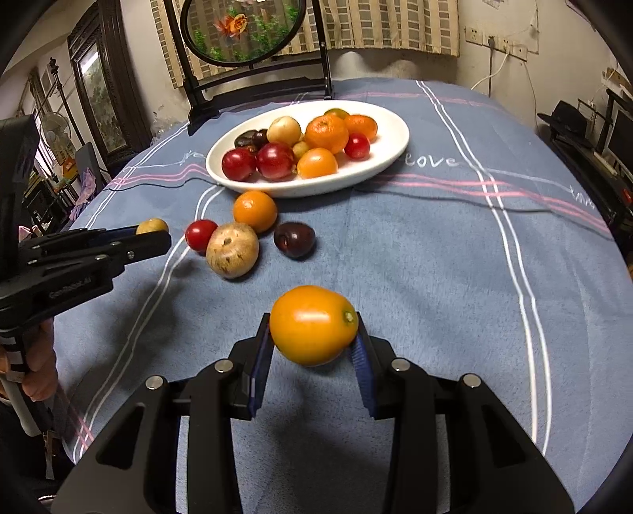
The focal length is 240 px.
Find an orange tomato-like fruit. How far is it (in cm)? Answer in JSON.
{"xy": [313, 324], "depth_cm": 9.2}
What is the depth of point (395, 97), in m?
0.40
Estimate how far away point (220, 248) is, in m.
0.17
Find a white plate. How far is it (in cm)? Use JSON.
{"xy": [346, 177], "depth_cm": 19.7}
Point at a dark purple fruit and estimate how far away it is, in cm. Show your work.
Pixel: (295, 238)
Edges: (274, 240), (315, 240)
Span in the image = 315 − 274 = 41 px
Physical span ≈ 3.2 cm
Depth = focal length × physical span ÷ span in the image = 240 × 3.2 ÷ 41 = 18.7 cm
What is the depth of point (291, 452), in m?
0.10
